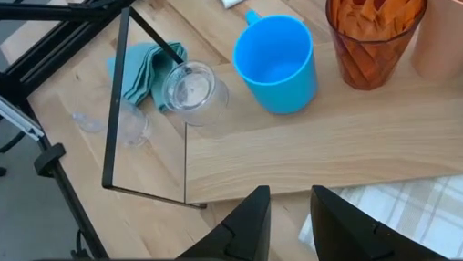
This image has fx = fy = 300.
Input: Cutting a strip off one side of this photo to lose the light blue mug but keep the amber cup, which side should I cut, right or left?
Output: Left
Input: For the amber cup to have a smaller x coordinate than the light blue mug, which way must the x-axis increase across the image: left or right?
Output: Left
